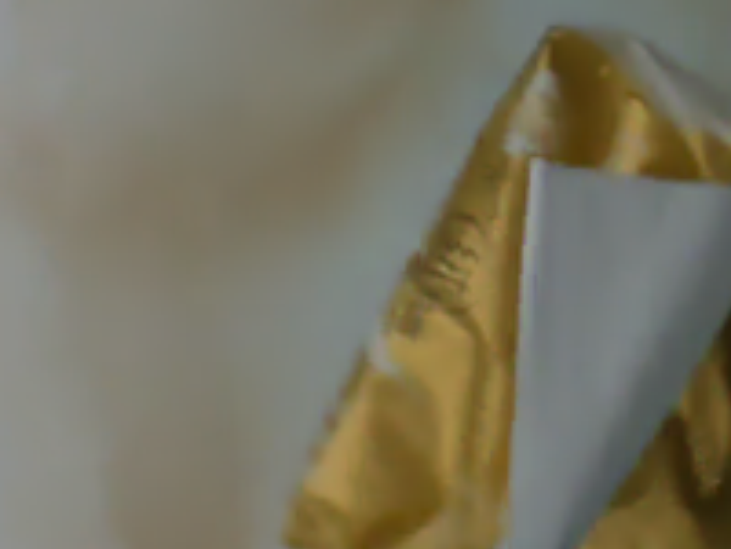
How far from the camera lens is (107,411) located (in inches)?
20.17

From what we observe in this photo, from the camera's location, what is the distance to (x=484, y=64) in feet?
1.558

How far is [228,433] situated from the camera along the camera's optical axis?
50.7cm

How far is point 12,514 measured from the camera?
523 millimetres

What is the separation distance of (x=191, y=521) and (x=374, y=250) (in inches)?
3.92

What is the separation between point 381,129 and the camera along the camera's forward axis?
48.3cm

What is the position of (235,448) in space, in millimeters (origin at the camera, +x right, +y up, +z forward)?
(-38, -51, 507)

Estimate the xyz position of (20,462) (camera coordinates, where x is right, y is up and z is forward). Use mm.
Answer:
(-103, -56, 520)

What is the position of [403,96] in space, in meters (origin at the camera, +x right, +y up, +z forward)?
(0.011, 0.052, 0.481)

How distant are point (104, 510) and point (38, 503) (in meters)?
0.020

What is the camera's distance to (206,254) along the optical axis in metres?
0.499

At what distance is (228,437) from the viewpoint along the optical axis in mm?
507

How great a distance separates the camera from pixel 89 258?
0.505 metres

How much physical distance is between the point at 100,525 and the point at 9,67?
0.458 ft

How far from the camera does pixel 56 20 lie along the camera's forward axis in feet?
1.625
